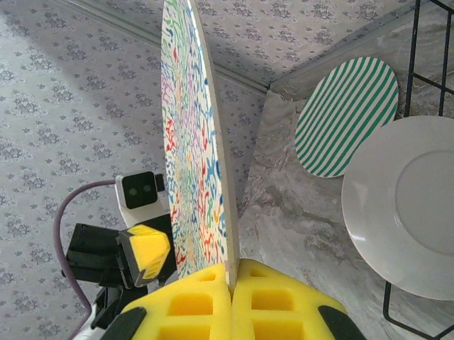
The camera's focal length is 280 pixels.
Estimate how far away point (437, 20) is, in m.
0.446
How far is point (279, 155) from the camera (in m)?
0.744
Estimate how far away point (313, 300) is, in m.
0.064
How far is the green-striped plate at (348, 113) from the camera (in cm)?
54.7
